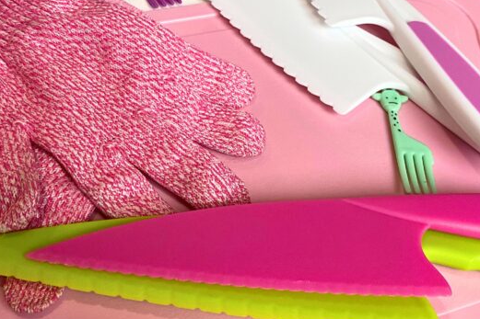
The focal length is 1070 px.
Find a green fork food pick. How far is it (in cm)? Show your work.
Pixel: (407, 147)
Endpoints: (384, 90), (425, 191)
Span in the image = √((425 − 384)² + (191 − 90)²) = 109 px
Physical span ≈ 4.6 cm
Depth = focal length × physical span ÷ span in the image = 1070 × 4.6 ÷ 109 = 45.2 cm
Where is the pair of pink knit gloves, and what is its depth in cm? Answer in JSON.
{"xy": [31, 130], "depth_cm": 40.4}
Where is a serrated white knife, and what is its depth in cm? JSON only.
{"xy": [326, 46], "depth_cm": 47.6}
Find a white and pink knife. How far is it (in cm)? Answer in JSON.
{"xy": [351, 43], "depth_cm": 48.0}
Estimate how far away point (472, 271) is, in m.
0.42
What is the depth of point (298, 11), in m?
0.48
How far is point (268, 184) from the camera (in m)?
0.43
